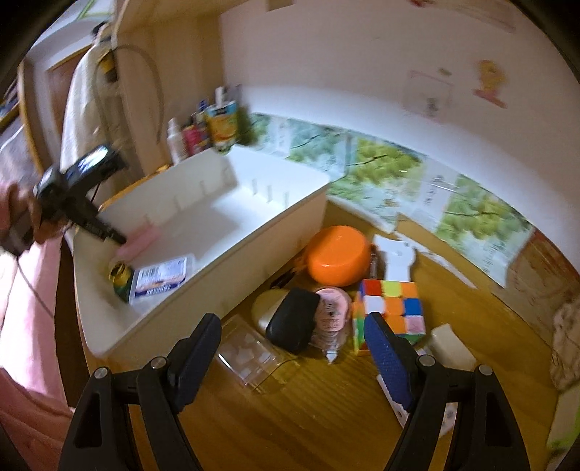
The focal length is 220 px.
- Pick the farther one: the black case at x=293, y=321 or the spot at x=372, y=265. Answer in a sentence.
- Between the spot at x=372, y=265 and the black case at x=293, y=321, the one that lies farther from the camera is the spot at x=372, y=265.
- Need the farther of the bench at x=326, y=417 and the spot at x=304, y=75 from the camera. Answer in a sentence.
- Given the bench at x=326, y=417 and the spot at x=304, y=75, the farther one from the lens is the spot at x=304, y=75.
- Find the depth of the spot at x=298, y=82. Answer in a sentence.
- The distance from the camera to the spot at x=298, y=82 is 36.8 centimeters.
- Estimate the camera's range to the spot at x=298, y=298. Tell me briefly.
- The depth of the spot at x=298, y=298 is 20.5 centimeters.
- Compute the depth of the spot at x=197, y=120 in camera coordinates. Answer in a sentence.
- The distance between the lens and the spot at x=197, y=120 is 46.6 centimeters.
